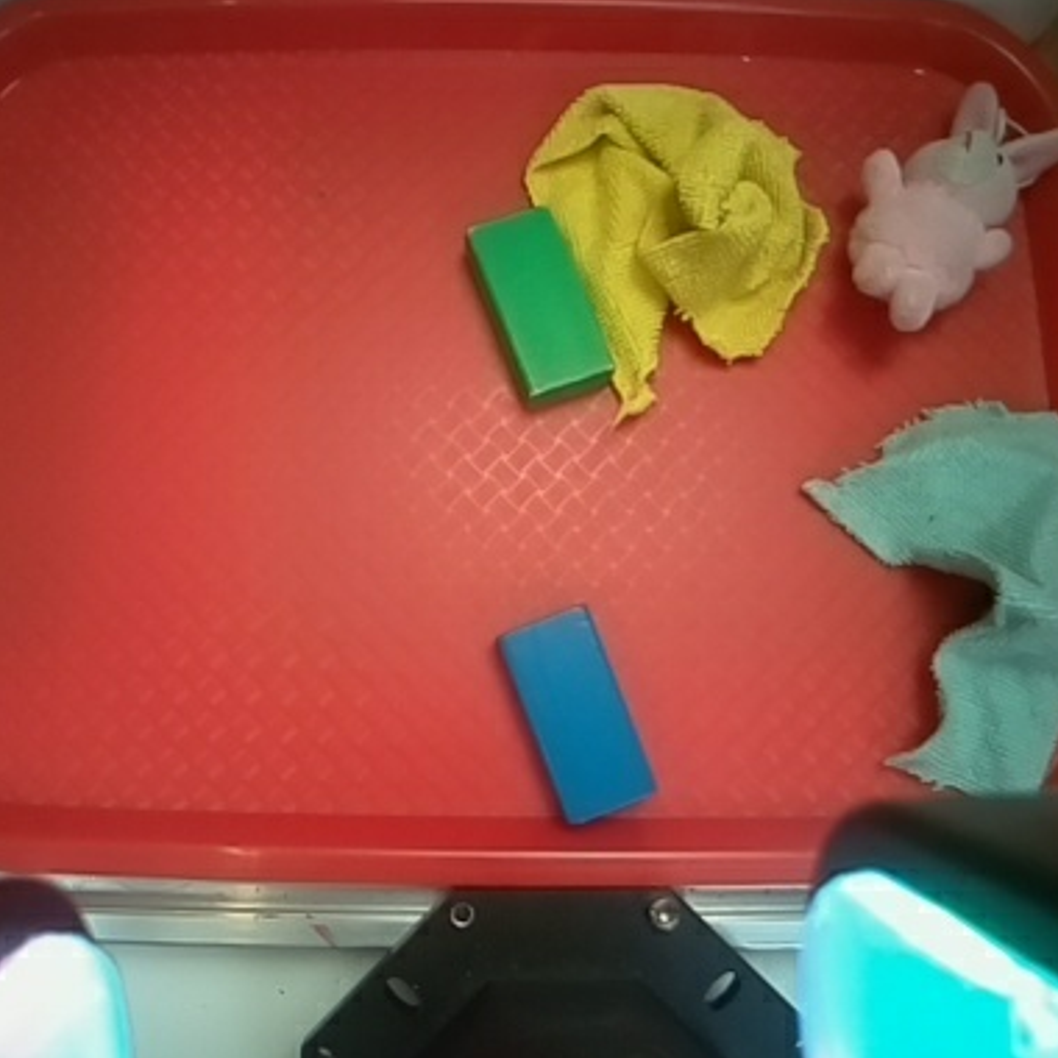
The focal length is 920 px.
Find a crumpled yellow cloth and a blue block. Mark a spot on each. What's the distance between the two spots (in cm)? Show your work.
Crumpled yellow cloth: pixel (691, 215), depth ≈ 27.9 cm
Blue block: pixel (574, 714), depth ≈ 27.2 cm
Difference in the image plane ≈ 15.6 cm
Depth difference = 27.9 - 27.2 = 0.7 cm
Straight-line distance = √(difference in the image plane² + depth difference²) = √(15.6² + 0.7²) = 15.6 cm
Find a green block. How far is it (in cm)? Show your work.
Location: (538, 304)
Edges: (506, 219), (577, 394)
Span in the image = √((577 - 506)² + (394 - 219)²) = 189 px
Real span ≈ 6.1 cm
Depth = focal length · real span / span in the image = 920 · 6.1 / 189 = 29.7 cm
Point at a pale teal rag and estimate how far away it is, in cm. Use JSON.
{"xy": [1042, 530], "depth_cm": 27.3}
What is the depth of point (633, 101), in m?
0.294
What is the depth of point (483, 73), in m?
0.309
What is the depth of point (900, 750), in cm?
28.4
